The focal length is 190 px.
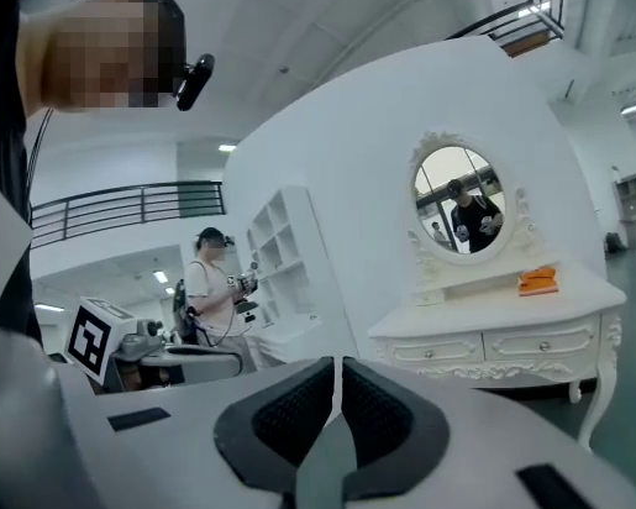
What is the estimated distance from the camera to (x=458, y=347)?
51.6 cm

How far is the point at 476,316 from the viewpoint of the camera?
51.6 centimetres

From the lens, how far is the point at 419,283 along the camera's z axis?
97.4 centimetres

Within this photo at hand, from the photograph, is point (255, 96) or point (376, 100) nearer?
point (376, 100)

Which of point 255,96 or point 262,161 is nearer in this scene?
point 262,161

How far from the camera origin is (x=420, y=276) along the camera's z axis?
38.18 inches

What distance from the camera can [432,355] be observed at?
1.911ft

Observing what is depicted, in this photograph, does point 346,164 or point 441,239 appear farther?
point 346,164

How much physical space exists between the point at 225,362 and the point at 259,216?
1.939 m

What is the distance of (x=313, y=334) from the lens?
130.6 centimetres

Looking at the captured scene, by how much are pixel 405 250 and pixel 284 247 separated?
1.036 m

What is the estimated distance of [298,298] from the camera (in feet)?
6.599

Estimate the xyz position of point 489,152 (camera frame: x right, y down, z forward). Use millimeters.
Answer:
(798, -503, 616)

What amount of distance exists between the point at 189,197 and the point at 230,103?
2.644 metres

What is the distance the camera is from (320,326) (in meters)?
1.355

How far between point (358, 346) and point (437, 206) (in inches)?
48.22

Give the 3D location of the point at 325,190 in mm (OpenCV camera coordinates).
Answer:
(55, -514, 1468)

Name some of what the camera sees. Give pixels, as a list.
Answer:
- oval mirror (460, 213)
